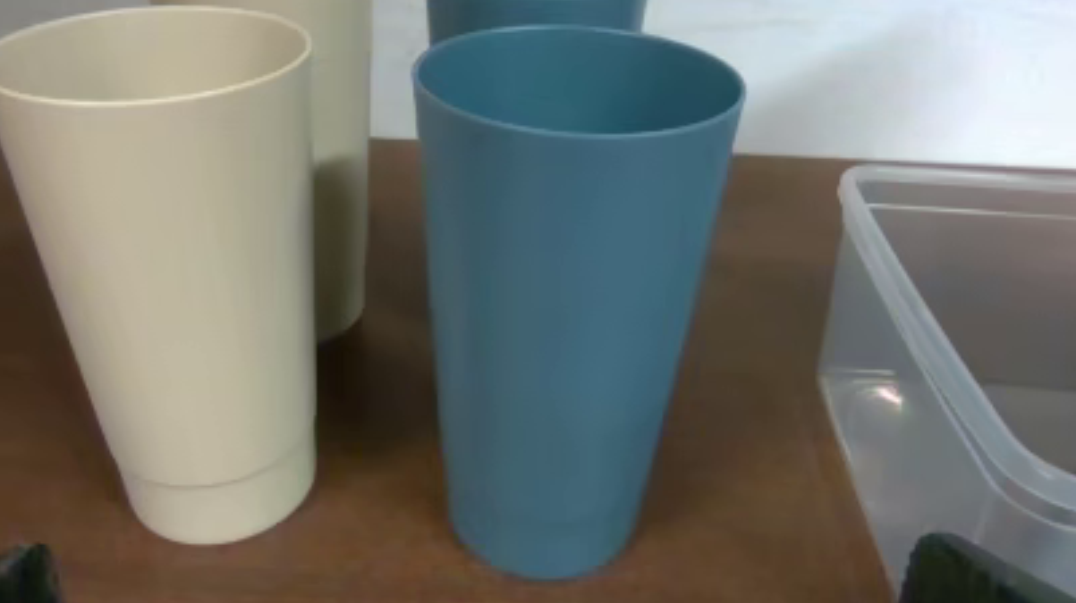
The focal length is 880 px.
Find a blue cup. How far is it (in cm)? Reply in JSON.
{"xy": [540, 400], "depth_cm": 25.0}
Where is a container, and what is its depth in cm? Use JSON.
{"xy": [994, 258], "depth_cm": 36.2}
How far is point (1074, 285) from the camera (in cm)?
36.6
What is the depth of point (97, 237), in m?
0.232
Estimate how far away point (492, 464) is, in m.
0.274
